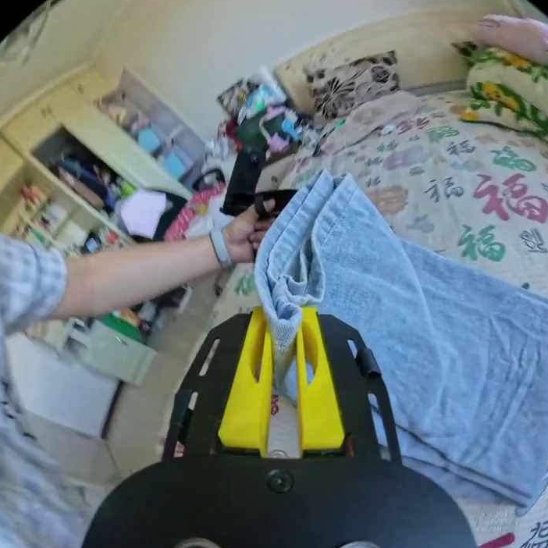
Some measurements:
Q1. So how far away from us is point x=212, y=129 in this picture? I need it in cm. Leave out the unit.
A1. 204.8

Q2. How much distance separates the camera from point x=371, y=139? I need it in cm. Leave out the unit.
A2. 93.9

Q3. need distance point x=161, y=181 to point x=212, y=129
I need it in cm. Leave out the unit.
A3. 75.6

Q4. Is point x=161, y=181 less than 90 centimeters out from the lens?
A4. No.

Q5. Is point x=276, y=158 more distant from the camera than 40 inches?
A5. Yes.

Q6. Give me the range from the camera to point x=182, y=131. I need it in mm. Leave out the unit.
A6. 2133

